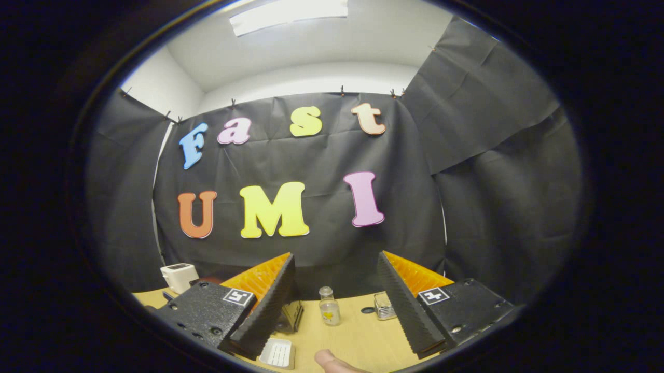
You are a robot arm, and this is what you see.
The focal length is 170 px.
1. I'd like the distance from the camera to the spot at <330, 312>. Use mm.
about 370 millimeters
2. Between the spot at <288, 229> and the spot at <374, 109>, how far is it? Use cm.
about 99.0 centimeters
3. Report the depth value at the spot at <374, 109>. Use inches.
about 38.6 inches
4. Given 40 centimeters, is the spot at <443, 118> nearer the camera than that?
no
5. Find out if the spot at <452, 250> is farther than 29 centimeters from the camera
yes
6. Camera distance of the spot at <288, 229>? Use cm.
about 75.7 centimeters
